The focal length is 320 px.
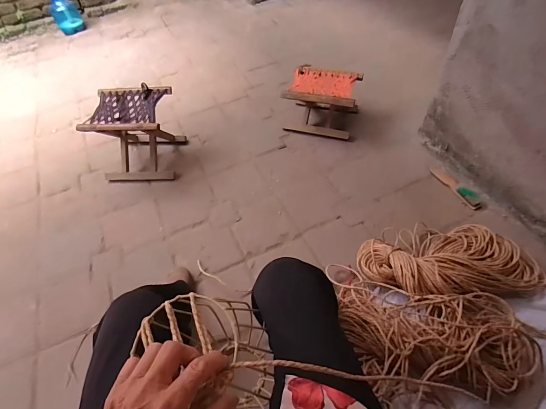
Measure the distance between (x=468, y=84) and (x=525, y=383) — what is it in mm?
873

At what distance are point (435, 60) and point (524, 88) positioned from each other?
0.830m

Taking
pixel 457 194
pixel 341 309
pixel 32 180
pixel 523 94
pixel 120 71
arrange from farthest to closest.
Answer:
1. pixel 120 71
2. pixel 32 180
3. pixel 457 194
4. pixel 523 94
5. pixel 341 309

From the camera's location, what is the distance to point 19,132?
1.557 metres

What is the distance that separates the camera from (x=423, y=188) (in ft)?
3.882

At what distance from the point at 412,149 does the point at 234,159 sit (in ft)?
2.453

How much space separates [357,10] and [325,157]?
145.2 centimetres

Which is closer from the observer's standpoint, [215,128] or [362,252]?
[362,252]

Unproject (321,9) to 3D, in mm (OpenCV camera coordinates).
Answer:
(341, -1358, 2247)

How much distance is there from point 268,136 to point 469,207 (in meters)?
0.816

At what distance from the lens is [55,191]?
4.189 ft

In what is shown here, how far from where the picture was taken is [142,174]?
1283 mm

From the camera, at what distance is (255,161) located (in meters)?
1.329

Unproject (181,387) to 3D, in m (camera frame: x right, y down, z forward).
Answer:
(-0.076, 0.153, 0.268)

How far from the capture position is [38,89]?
71.01 inches

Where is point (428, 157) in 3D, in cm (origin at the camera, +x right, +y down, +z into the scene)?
(63.7, -19.3, 132.2)

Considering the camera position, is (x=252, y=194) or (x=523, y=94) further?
(x=252, y=194)

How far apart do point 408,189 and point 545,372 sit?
63.2cm

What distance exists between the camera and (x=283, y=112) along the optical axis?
148.6 cm

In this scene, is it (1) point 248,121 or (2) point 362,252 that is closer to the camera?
(2) point 362,252

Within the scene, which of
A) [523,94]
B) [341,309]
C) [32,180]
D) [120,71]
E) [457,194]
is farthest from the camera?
[120,71]

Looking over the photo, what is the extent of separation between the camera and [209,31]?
7.375 feet

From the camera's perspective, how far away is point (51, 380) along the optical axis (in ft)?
2.699
